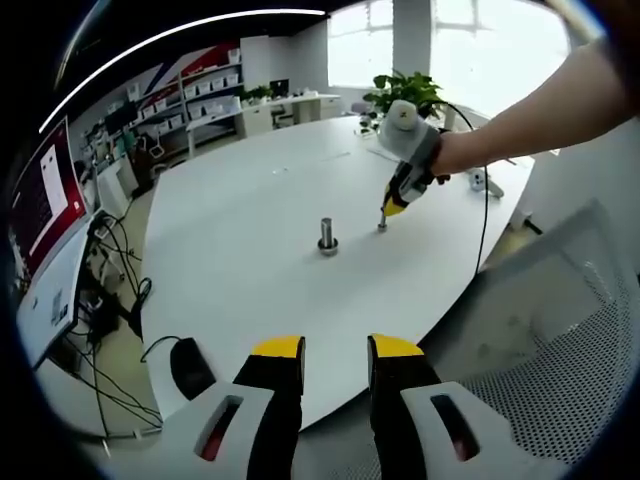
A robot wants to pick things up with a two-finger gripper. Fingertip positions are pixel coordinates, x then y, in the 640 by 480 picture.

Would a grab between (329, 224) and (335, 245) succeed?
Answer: Yes

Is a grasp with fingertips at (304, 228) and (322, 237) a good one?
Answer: No

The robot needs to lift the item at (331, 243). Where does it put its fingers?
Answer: [[311, 238], [342, 233]]

